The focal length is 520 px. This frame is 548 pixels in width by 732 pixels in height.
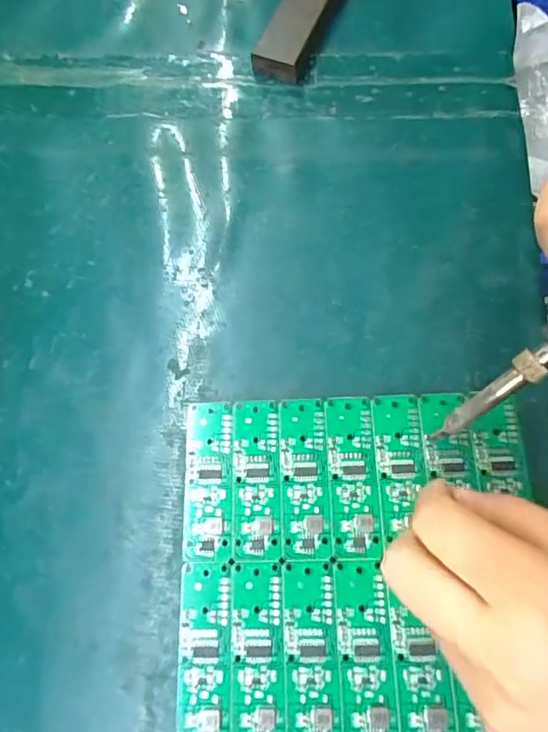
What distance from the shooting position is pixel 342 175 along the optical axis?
0.290 m

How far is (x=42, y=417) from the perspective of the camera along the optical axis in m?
0.266

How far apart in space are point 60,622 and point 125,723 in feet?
0.159

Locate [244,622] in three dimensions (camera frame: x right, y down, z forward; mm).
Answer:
(-12, 104, 226)

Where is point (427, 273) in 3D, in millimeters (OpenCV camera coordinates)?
(82, -50, 271)

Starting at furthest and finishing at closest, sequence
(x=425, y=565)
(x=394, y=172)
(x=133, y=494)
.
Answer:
(x=394, y=172)
(x=133, y=494)
(x=425, y=565)

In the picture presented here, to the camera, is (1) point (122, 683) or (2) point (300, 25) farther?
(2) point (300, 25)

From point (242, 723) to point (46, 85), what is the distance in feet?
1.186

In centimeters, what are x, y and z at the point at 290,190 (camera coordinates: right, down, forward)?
(1.0, -10.1, 28.9)

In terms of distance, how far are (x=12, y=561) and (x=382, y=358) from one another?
7.80 inches

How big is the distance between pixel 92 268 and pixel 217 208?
0.078 meters

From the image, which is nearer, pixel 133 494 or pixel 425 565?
pixel 425 565

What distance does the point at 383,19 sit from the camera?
31.9 centimetres

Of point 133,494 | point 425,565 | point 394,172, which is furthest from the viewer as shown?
point 394,172

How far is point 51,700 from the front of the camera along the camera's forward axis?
233 mm

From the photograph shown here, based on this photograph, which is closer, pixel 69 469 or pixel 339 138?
pixel 69 469

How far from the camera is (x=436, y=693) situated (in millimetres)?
214

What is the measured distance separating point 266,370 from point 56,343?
0.371 ft

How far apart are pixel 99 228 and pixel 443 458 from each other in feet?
0.724

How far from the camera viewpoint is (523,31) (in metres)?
0.724

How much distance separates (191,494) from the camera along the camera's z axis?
240mm

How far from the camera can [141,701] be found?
23.2cm

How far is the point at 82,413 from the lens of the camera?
26.6 centimetres
